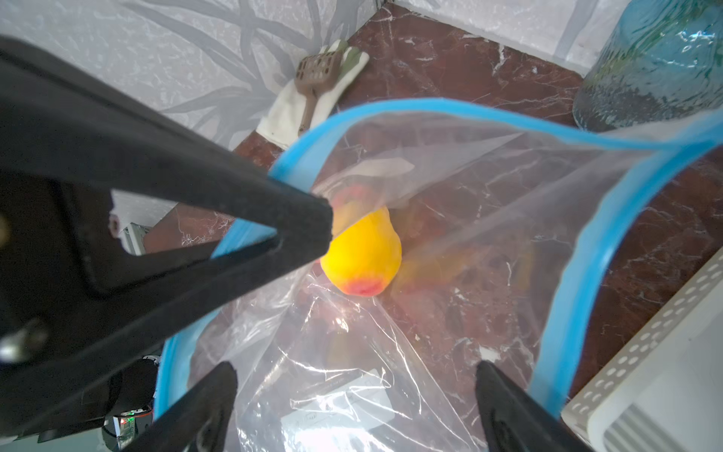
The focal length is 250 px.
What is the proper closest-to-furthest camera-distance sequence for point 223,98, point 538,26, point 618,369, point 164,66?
point 618,369, point 538,26, point 164,66, point 223,98

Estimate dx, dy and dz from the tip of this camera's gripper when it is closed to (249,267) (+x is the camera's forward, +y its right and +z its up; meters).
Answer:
(-0.028, -0.028, 0.041)

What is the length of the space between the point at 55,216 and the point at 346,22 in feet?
2.203

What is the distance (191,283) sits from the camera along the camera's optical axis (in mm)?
64

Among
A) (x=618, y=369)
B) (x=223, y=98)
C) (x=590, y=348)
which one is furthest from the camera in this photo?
(x=223, y=98)

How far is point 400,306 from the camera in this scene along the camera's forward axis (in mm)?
327

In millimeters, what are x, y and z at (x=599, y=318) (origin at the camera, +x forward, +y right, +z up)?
(265, 259, -89)

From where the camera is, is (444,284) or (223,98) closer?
(444,284)

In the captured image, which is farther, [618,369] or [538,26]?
[538,26]

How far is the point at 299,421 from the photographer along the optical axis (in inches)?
12.36

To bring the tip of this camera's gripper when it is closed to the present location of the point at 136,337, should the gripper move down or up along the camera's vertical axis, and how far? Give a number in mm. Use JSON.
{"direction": "up", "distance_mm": 27}

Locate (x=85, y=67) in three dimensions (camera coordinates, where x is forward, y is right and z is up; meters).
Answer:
(0.373, -0.394, 0.221)

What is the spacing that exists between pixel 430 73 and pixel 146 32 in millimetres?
461

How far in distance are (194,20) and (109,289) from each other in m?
0.522

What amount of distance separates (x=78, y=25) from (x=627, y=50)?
0.664 metres

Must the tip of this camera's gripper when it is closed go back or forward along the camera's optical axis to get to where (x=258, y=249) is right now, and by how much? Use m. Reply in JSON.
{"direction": "back", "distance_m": 0.026}

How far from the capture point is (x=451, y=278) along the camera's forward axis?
1.053 ft

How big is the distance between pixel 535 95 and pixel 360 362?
433 mm

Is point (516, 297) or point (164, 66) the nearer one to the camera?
point (516, 297)

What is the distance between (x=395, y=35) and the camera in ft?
1.666

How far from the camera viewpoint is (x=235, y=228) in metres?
0.070

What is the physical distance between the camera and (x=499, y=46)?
0.425m

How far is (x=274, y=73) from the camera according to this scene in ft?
1.784

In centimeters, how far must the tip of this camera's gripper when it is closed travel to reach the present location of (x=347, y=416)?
26.0

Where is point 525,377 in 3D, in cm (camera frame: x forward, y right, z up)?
(26.7, 18.2, -14.7)

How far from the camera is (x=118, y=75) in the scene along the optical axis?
399 millimetres

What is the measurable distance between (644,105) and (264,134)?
536 millimetres
